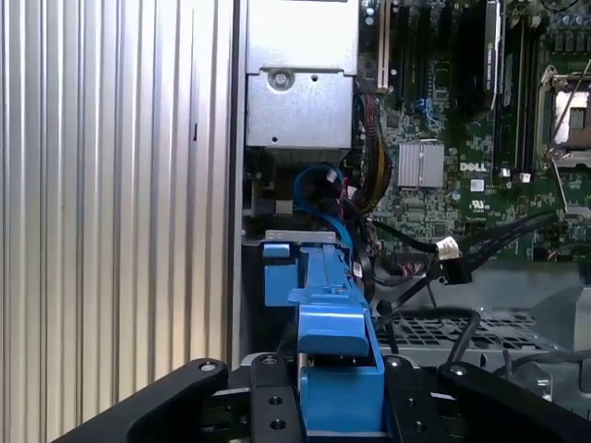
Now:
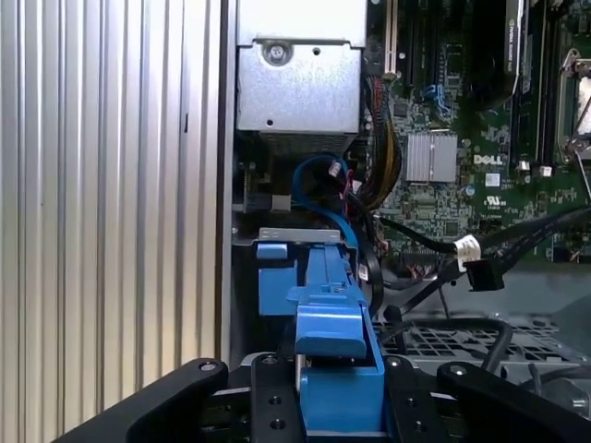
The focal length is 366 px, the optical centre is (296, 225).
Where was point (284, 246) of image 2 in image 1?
[287, 246]
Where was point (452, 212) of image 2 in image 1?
[439, 215]
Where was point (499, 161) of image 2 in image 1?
[483, 168]
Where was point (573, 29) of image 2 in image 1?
[551, 48]
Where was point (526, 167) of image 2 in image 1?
[507, 174]
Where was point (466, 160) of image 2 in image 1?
[453, 167]
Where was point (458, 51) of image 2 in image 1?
[445, 67]
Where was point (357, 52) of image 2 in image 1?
[350, 78]
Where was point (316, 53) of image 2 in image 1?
[314, 79]
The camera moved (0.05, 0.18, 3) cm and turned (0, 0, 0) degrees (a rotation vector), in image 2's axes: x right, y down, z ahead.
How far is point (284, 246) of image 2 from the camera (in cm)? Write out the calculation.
In image 1: (287, 246)
Lens distortion: small
Without the rotation = (287, 246) rotated by (0, 0, 0) degrees = (287, 246)
Shift in x = 287 - 284 = 3 px, too small to triangulate
Depth: about 19.6 cm
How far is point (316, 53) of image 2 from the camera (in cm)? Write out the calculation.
In image 1: (314, 79)
Lens distortion: small
Without the rotation = (314, 79) rotated by (0, 0, 0) degrees = (314, 79)
Shift in y = 79 - 53 = 26 px
Pixels from centre = 79 - 225 = -146 px
Depth = (focal length * move down - pixels from centre * move ahead) / shift = (366 * 0.18 - (-146) * 3) / 26 = (65.88 - (-438)) / 26 = 503.88 / 26 = 19.4 cm
